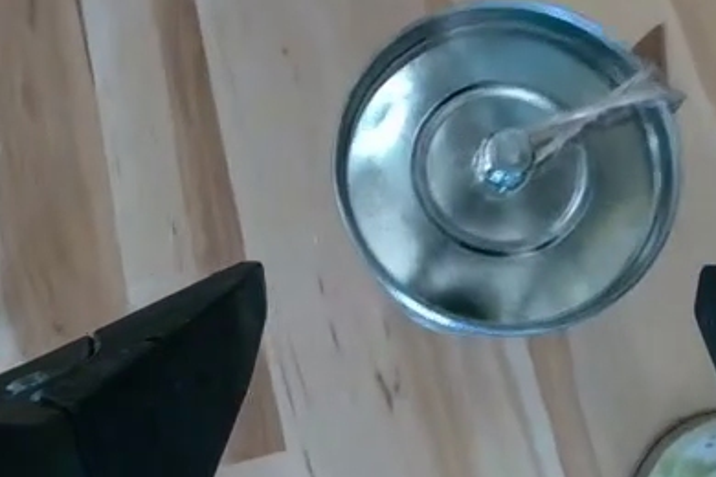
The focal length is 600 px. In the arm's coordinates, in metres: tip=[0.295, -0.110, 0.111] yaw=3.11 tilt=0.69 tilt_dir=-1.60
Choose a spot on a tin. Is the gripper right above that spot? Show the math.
Tin: at (502, 265)
Going straight down, the gripper lands at: (476, 321)
Gap right in the picture: about 0.006 m
Gap up in the picture: about 0.012 m
Picture right, in the arm's axes = (cos(yaw), sin(yaw)) = (cos(3.11), sin(3.11)) = (-1.000, 0.032)
Picture up, in the arm's axes = (-sin(yaw), cos(yaw)) = (-0.032, -1.000)
Move = gap right * picture right + gap up * picture up = 0.006 * (-1.000, 0.032) + 0.012 * (-0.032, -1.000) = (-0.006, -0.012) m
Target = tip + move = (0.295, -0.110) + (-0.006, -0.012) = (0.289, -0.122) m
Length of the move = sqrt((-0.006)^2 + (-0.012)^2) = 0.013 m
Lined up (within 0.02 m)? 0.013 < 0.02, so yes
